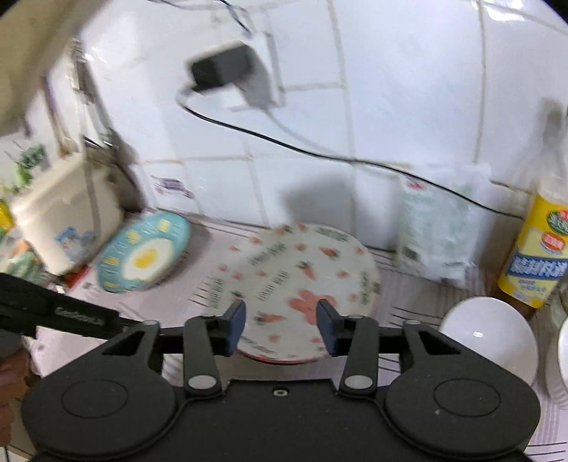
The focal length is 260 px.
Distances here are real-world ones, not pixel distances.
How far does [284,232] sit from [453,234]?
0.715ft

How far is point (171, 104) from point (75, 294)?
1.321ft

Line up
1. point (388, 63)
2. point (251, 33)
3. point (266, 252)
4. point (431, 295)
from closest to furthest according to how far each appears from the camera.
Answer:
1. point (388, 63)
2. point (251, 33)
3. point (431, 295)
4. point (266, 252)

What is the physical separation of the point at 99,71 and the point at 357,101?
0.50 metres

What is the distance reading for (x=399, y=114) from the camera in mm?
237

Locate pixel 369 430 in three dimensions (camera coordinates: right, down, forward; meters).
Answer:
(0.018, 0.037, 0.041)

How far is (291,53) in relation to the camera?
0.778ft

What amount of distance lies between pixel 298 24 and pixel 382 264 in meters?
0.31

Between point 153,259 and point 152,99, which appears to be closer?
point 152,99

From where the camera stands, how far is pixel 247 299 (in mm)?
311

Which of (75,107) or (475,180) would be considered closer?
(475,180)

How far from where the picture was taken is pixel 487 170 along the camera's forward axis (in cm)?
21.1

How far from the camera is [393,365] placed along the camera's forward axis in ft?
0.77

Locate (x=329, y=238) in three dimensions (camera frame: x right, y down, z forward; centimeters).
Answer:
(6.5, -0.6, 34.3)

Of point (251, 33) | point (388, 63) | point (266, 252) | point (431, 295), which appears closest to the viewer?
point (388, 63)

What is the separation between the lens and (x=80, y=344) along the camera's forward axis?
0.32 metres

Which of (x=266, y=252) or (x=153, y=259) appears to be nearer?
(x=266, y=252)

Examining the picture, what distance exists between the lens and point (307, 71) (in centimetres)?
24.6

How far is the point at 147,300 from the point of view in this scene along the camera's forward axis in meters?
0.37

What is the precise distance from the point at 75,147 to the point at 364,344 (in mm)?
864

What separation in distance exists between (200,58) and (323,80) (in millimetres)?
133

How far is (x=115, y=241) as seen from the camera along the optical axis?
46.3 centimetres

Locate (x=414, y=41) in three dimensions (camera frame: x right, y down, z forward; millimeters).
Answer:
(129, -195, 173)
